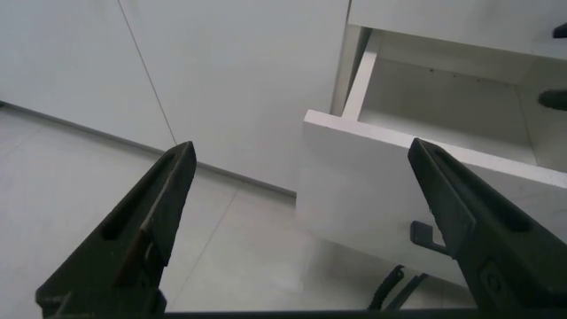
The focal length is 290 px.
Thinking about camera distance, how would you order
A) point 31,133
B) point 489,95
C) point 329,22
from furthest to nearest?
point 31,133
point 489,95
point 329,22

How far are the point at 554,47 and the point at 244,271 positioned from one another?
562 millimetres

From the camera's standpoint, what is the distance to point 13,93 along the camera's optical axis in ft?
2.392

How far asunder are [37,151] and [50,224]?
264mm

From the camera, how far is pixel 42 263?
0.598 m

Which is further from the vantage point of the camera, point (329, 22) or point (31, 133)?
point (31, 133)

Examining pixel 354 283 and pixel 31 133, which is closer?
pixel 354 283

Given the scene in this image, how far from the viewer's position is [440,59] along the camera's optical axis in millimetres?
522

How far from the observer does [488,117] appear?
47.4 centimetres

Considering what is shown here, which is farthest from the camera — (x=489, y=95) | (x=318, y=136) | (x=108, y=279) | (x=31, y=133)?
(x=31, y=133)

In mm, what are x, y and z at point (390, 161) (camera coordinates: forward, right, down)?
(223, 84, 0)

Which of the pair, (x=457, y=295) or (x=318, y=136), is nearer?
(x=318, y=136)

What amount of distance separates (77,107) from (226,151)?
389 mm

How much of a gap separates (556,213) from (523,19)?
0.192m

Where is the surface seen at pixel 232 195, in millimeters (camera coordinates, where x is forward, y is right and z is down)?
(682, -116, 78)

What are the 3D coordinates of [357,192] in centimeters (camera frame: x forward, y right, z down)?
(26.5, 7.0, 2.8)

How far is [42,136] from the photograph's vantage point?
32.22 inches

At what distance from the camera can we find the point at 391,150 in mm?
213

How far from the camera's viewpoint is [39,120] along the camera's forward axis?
858 mm

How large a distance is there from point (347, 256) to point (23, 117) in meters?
1.020

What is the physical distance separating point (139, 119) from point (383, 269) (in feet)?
1.956

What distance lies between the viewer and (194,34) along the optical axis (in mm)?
407

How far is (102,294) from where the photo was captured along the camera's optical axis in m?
0.062
